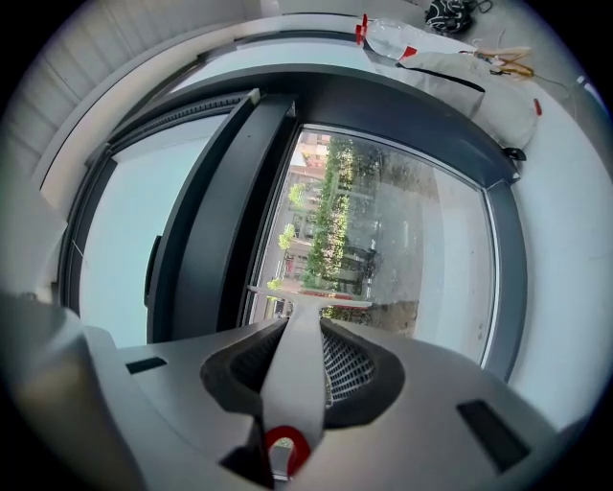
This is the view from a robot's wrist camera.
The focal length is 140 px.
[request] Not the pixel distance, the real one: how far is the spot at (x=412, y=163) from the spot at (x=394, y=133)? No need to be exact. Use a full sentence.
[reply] The spot at (x=412, y=163) and the spot at (x=394, y=133) are 99mm apart.
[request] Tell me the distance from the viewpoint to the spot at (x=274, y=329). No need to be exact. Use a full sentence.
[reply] The range from the camera to the spot at (x=274, y=329) is 90mm.
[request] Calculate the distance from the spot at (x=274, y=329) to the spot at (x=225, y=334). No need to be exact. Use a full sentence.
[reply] Going straight from the spot at (x=274, y=329) to the spot at (x=225, y=334) covers 33mm.
